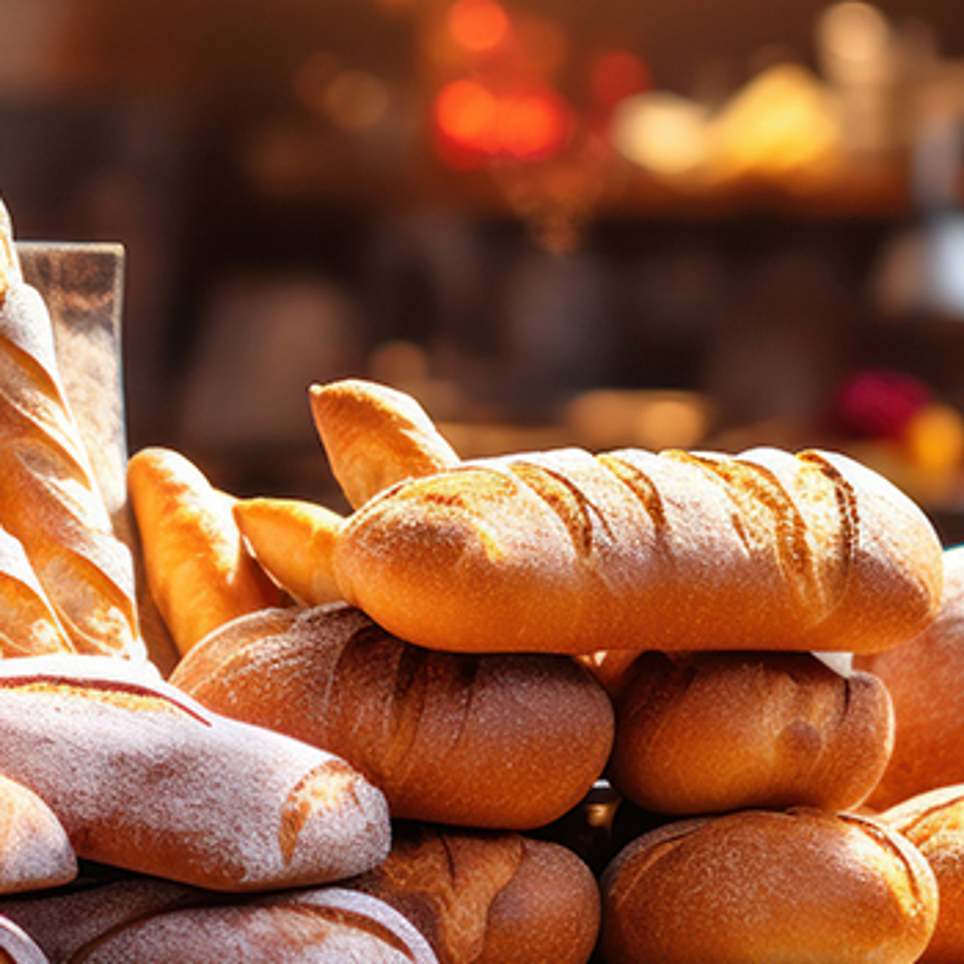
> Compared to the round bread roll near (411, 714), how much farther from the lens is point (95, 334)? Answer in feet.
1.6 feet.
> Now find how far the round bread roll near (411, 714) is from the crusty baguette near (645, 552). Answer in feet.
0.4 feet.
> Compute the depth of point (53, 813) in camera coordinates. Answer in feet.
5.0 feet.
